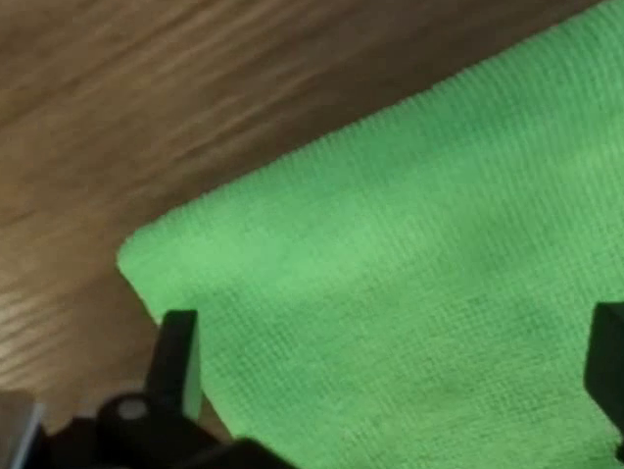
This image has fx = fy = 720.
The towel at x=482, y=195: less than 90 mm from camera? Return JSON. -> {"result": false}
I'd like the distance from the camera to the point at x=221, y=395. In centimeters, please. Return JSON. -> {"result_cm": 20.2}
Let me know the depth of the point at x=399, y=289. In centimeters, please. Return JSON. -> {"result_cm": 19.3}
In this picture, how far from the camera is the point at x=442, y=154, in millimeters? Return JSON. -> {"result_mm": 179}
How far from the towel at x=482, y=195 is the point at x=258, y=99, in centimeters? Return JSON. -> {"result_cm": 6.0}
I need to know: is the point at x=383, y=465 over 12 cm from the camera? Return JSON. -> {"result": true}
